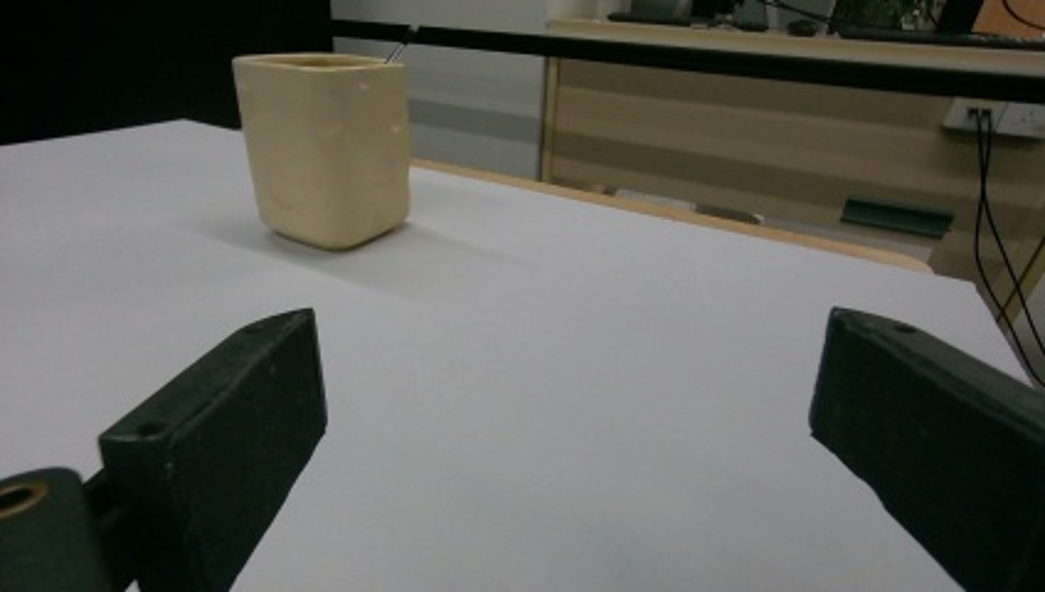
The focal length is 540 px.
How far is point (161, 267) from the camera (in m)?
0.31
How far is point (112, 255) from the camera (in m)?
0.32
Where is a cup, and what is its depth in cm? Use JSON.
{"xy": [324, 117], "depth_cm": 29.7}
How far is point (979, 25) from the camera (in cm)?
135.7
